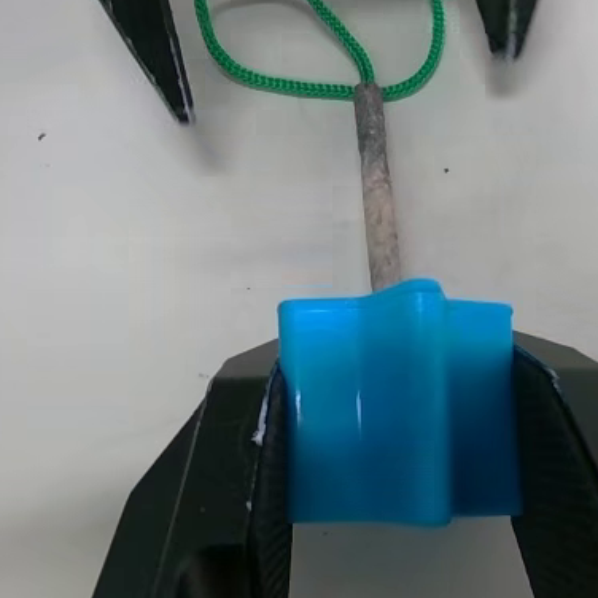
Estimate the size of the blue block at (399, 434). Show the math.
Actual span ≈ 2.8 cm
Edge pixels: (393, 287), (404, 523)
Span in pixels = sqrt((404 - 393)^2 + (523 - 287)^2) = 236 px
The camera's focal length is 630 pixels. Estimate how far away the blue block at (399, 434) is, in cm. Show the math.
Depth = focal length * actual span / span in pixels = 630 * 2.8 / 236 = 7.5 cm
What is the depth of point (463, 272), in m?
0.10
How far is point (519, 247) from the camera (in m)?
0.11
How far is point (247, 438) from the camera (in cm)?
6.7
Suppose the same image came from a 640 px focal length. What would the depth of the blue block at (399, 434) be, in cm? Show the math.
Depth = focal length * actual span / span in pixels = 640 * 2.8 / 236 = 7.6 cm
